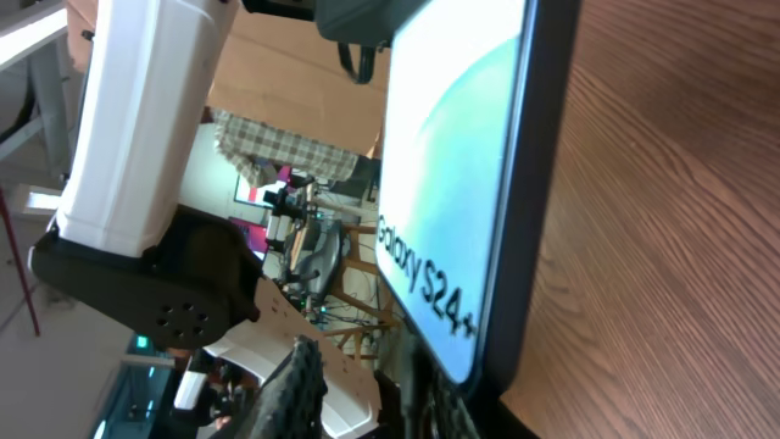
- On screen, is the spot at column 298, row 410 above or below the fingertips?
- below
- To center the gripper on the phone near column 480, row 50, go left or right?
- right
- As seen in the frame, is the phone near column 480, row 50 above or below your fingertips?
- above
